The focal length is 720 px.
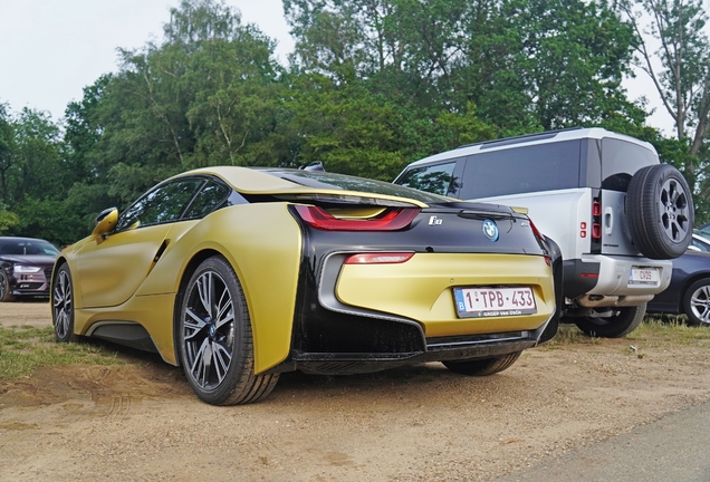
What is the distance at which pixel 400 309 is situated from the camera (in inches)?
134

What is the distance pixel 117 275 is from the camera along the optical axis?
199 inches

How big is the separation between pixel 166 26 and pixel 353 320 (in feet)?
154

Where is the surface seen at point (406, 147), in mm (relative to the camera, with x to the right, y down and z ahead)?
(2038, -3659, 28344)

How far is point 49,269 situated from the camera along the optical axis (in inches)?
595

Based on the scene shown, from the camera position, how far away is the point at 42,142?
54.1 metres

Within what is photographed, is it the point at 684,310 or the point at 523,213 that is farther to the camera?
the point at 684,310

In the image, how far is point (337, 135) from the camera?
94.9 feet

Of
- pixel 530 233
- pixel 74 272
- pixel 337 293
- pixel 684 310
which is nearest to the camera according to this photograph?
pixel 337 293

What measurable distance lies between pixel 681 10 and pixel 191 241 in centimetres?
3825

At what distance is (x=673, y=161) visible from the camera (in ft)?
99.7

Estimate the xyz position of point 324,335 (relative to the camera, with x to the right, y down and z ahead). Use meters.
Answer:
(-0.14, 0.44, 3.36)

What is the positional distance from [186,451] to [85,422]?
2.34ft

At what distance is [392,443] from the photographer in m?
3.13

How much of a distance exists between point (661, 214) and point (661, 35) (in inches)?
1350

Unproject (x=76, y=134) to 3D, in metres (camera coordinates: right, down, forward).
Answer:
(-21.51, -8.23, 55.75)

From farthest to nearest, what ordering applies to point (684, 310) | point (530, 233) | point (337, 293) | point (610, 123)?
point (610, 123) → point (684, 310) → point (530, 233) → point (337, 293)

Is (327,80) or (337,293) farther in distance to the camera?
(327,80)

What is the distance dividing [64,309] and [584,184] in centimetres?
466

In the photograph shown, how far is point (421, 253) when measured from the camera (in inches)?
139

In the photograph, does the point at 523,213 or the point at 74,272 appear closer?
the point at 523,213

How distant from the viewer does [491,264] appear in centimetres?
382

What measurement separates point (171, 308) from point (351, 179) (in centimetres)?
131
